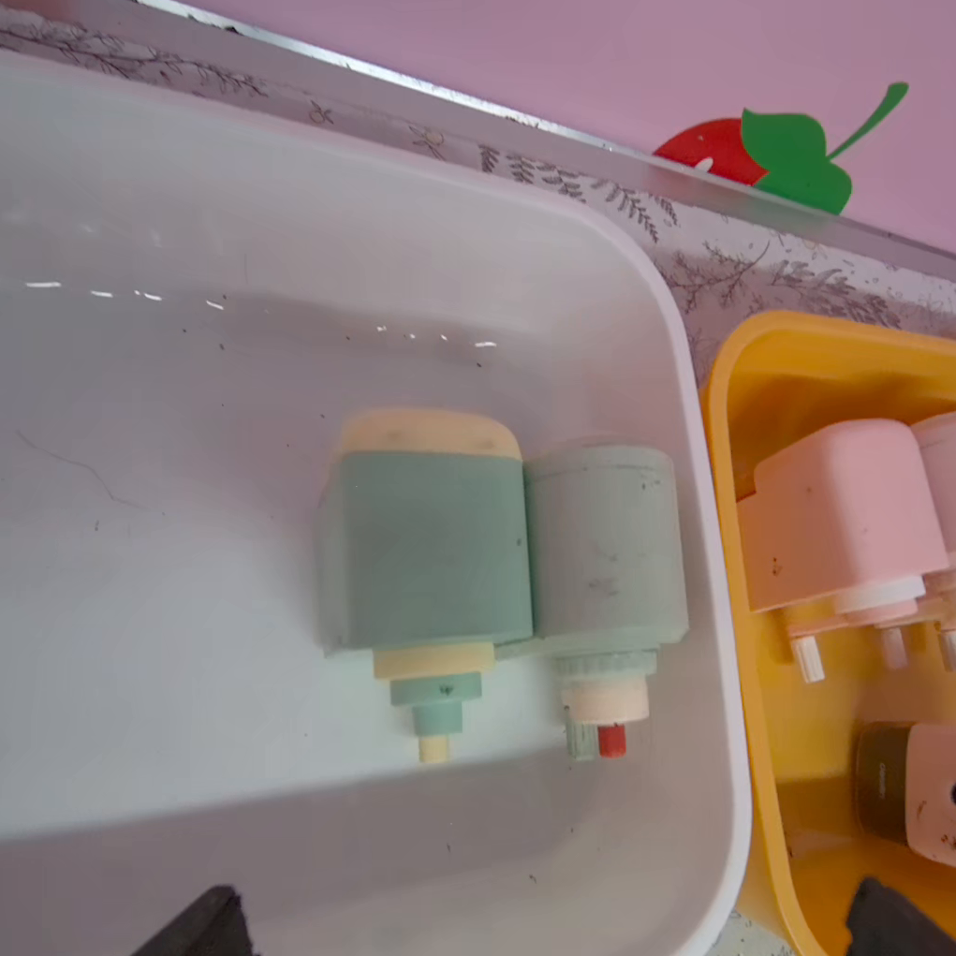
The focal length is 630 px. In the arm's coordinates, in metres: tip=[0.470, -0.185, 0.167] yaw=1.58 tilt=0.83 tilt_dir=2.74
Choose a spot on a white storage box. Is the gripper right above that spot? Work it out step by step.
White storage box: pixel (22, 720)
Spot straight below the gripper: (394, 812)
Gap right in the image ≈ -0.114 m
Gap up in the image ≈ 0.029 m
Image right, in the arm's axes = (cos(yaw), sin(yaw)) = (cos(1.58), sin(1.58)) = (-0.009, 1.000)
Image up, in the arm's axes = (-sin(yaw), cos(yaw)) = (-1.000, -0.009)
Move = gap right * image right + gap up * image up = -0.114 * (-0.009, 1.000) + 0.029 * (-1.000, -0.009) = (-0.028, -0.114) m
Goal = tip + move = (0.470, -0.185) + (-0.028, -0.114) = (0.442, -0.299) m
Distance to move = sqrt((-0.028)^2 + (-0.114)^2) = 0.117 m
Lined up (within 0.02 m)? 0.117 >= 0.02, so no
